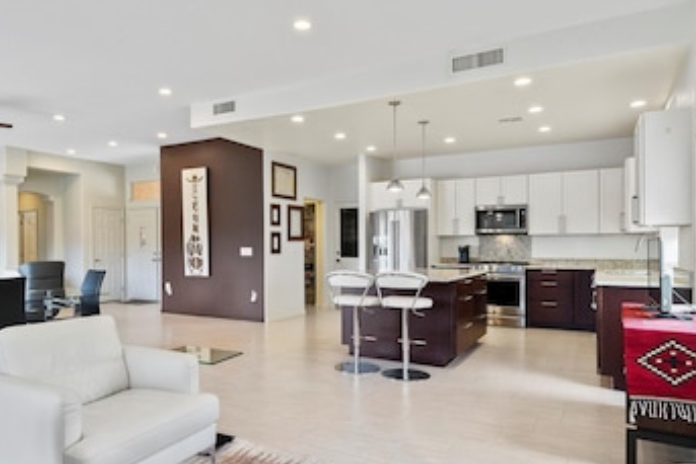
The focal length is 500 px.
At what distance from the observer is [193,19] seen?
3877mm

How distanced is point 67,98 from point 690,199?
246 inches

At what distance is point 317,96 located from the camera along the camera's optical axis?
5428 millimetres

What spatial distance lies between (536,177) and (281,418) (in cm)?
576

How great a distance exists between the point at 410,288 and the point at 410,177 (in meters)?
4.63

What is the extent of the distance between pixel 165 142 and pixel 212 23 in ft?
16.6

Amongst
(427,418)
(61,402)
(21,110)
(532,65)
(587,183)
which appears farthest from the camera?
(587,183)

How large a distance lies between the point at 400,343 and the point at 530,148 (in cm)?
455

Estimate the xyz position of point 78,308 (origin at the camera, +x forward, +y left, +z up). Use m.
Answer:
(6.94, 3.95, -1.13)

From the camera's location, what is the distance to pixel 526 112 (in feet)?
19.4

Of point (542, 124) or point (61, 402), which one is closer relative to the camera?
point (61, 402)

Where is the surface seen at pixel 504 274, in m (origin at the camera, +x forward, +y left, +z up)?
(7.73, -2.28, -0.66)

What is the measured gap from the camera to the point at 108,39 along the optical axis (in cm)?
417

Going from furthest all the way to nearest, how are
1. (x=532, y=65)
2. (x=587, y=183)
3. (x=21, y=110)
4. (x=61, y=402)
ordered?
(x=587, y=183)
(x=21, y=110)
(x=532, y=65)
(x=61, y=402)

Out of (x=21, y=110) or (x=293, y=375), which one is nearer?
(x=293, y=375)

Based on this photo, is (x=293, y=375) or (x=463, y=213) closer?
(x=293, y=375)

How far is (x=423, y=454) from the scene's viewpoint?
9.64 ft

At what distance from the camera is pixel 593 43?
421 cm

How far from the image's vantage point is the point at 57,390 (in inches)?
75.7

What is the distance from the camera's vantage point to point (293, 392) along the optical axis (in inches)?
162

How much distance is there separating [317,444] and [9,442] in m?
1.69

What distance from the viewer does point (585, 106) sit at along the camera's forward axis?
18.8 feet

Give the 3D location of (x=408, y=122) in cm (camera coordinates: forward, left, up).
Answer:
(626, -70, 131)
